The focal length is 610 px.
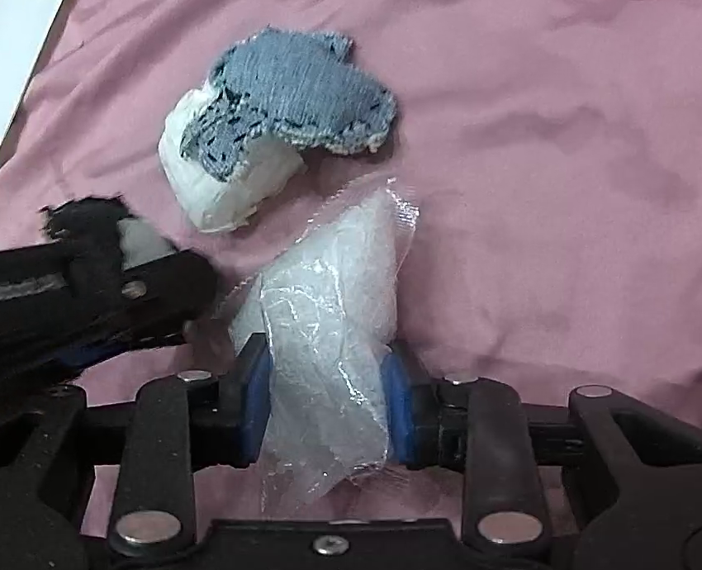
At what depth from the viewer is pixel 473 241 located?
169mm

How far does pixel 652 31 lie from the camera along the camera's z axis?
0.147m

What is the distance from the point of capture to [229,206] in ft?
0.629

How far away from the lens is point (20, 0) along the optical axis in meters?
0.422

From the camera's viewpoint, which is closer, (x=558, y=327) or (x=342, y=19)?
(x=558, y=327)

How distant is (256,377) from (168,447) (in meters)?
0.040

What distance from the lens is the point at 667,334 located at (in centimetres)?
13.2

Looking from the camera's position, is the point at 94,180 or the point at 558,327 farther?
the point at 94,180

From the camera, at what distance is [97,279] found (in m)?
0.132

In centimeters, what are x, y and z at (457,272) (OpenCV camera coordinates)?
(3.0, -0.3, 17.0)

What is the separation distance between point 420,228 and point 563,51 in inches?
2.63

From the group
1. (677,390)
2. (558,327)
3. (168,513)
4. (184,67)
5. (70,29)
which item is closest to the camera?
(168,513)

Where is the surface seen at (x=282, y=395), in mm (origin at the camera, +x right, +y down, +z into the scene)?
(-15, 25, 135)

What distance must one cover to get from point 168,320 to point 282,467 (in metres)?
0.064

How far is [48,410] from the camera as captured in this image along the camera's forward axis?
3.26 inches

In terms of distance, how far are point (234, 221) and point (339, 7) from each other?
0.087 metres

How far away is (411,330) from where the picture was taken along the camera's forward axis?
0.175 m

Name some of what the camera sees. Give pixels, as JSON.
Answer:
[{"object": "clear plastic bag", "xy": [330, 318]}]
